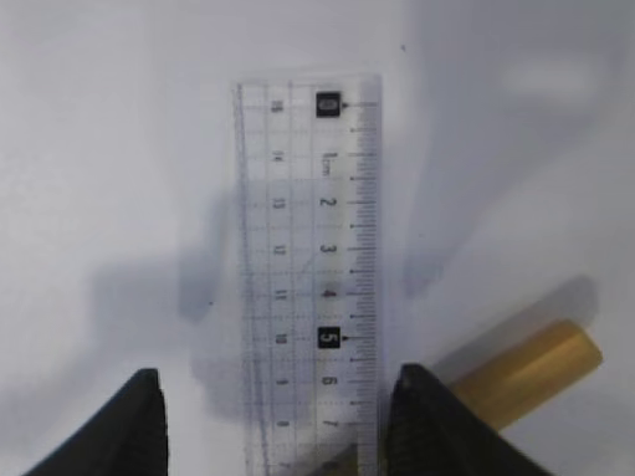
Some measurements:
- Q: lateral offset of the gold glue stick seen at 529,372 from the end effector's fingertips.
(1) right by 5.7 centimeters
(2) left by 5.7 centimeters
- (1) right by 5.7 centimeters
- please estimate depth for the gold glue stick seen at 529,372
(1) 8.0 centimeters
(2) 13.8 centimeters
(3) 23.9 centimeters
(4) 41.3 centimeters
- (2) 13.8 centimeters
